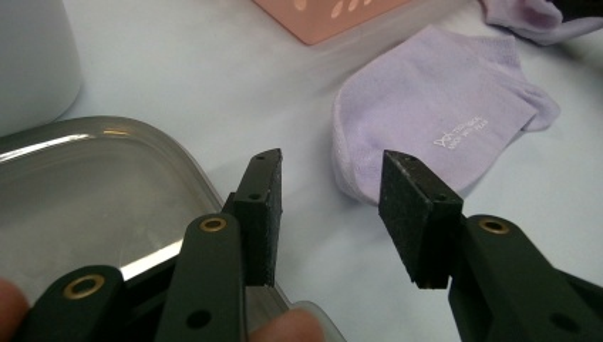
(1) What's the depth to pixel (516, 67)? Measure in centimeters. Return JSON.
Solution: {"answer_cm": 20.8}
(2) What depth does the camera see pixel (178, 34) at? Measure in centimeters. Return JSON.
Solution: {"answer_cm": 15.7}
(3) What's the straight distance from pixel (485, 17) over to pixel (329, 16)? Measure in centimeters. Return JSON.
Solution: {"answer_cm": 16.9}
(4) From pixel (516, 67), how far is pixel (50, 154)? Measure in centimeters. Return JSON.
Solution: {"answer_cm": 26.3}
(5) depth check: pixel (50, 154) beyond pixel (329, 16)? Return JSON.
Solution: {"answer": false}
